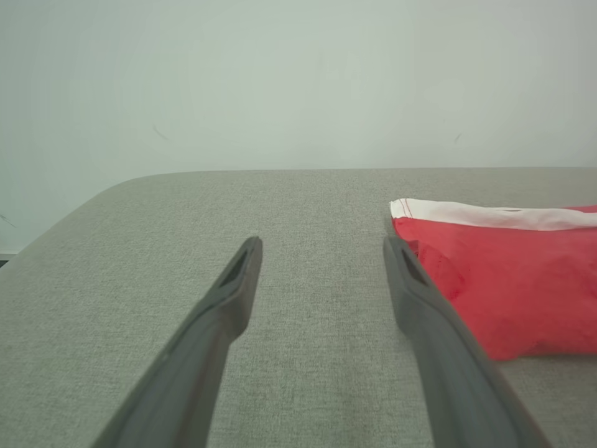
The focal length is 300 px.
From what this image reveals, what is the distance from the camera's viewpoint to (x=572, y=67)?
51.6cm

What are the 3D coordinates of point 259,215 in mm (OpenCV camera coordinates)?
(-43, -9, 337)

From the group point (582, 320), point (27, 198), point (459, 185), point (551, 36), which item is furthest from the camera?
point (27, 198)

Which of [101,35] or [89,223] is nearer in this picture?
[89,223]

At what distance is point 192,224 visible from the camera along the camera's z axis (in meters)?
0.335

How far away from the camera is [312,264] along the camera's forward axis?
259 millimetres

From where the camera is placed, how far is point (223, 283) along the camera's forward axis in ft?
0.291

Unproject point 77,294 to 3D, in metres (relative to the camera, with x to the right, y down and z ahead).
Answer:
(-0.188, 0.060, 0.262)

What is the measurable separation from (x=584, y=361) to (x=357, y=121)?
1.723 feet

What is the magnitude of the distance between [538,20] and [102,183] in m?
0.922

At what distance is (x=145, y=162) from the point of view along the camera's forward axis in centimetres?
67.8

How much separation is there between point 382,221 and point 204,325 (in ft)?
0.850

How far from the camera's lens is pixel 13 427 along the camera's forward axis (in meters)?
0.174

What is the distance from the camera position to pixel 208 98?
60.5 centimetres

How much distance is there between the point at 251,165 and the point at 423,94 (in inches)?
14.61

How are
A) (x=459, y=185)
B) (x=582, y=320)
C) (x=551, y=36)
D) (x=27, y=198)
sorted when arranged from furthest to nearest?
(x=27, y=198) → (x=551, y=36) → (x=459, y=185) → (x=582, y=320)

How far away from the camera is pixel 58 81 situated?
609mm

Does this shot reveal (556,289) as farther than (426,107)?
No

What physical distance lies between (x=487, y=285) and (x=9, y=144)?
930 mm

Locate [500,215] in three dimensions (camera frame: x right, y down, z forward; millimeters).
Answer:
(192, -8, 271)

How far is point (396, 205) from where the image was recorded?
0.295 metres

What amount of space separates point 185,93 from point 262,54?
0.168 meters

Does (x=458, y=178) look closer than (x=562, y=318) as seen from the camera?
No
